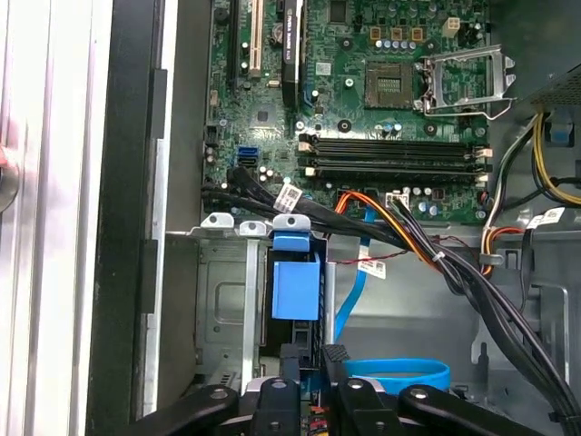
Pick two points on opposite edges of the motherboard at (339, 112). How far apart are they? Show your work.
Real size ≈ 22.5 cm
Endpoints: (208, 112), (471, 112)
Apparent size = 471 - 208 = 263 px
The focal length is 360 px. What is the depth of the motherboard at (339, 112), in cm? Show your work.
Depth = focal length · real size / apparent size = 360 · 22.5 / 263 = 30.8 cm
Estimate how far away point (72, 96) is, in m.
0.336
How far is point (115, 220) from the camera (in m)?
0.150
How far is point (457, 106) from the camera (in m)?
0.299
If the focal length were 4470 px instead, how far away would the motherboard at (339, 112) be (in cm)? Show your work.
Depth = focal length · real size / apparent size = 4470 · 22.5 / 263 = 382.4 cm
